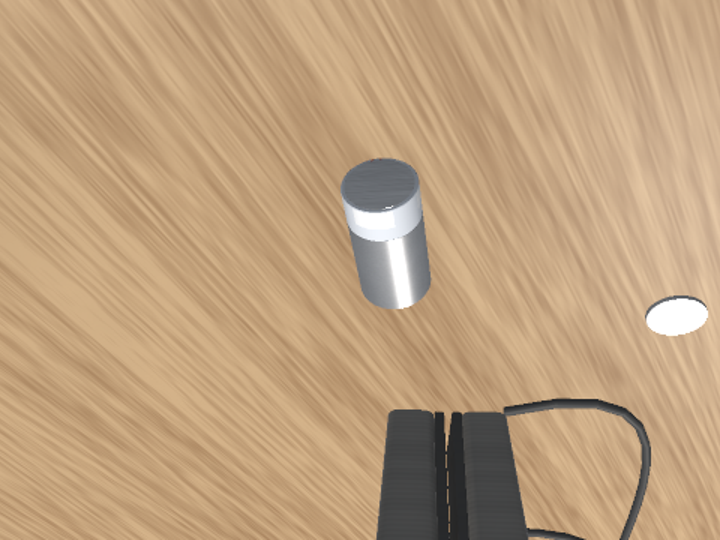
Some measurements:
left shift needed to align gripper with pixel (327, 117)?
Yep
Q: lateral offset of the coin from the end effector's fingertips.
10.6 cm right
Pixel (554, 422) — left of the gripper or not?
Nope
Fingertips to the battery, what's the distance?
15.6 cm
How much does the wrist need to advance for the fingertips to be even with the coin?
15.0 cm
